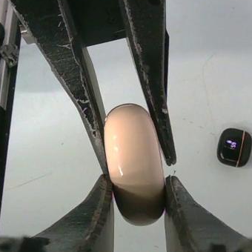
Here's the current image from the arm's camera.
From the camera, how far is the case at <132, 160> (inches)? Approx. 5.0 in
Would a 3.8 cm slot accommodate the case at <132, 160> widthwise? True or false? True
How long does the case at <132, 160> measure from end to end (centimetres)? Approx. 5.2 cm
